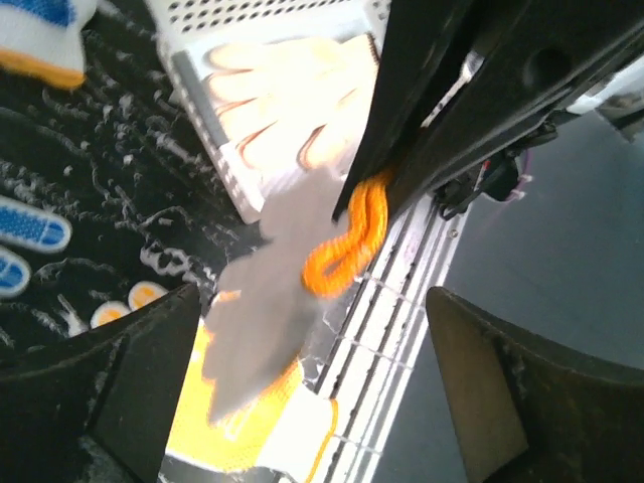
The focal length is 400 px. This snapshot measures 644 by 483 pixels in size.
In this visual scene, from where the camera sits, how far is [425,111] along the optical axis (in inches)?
4.17

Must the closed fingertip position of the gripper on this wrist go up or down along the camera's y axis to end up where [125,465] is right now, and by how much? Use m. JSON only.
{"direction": "down", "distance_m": 0.034}

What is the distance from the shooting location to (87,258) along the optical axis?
326 millimetres

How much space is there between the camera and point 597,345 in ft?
1.798

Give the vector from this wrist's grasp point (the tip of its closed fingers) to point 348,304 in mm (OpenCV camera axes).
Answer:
(37, 43, 263)

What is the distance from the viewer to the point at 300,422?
0.364 m

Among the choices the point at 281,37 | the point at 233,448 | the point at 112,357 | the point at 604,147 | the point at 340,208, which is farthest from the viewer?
the point at 604,147

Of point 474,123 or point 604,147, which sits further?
point 604,147

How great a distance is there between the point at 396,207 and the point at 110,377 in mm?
88

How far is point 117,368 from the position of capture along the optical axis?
90 millimetres

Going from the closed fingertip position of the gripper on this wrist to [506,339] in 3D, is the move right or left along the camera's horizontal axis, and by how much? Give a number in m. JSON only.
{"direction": "right", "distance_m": 0.046}

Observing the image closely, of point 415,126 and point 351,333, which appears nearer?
point 415,126

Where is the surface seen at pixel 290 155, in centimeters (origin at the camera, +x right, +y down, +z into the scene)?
(-2.5, -9.3, 40.8)

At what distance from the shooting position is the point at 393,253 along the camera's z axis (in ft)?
1.465

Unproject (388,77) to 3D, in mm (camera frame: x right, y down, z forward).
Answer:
(19, -43, 101)

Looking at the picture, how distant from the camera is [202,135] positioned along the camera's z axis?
1.179 feet

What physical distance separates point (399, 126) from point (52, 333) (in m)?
0.320

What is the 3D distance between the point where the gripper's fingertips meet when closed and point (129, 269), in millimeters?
245

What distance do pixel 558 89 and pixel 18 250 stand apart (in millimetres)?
363

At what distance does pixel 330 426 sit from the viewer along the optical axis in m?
0.374

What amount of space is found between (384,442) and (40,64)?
0.467 meters

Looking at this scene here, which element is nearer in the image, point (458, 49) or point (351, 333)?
point (458, 49)

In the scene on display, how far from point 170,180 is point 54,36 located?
0.502 ft

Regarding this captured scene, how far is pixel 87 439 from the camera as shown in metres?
0.078

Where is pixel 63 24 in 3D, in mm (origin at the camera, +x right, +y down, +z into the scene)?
(-219, -192, 340)

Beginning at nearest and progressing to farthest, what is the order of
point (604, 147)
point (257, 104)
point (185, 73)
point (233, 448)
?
point (185, 73), point (233, 448), point (257, 104), point (604, 147)
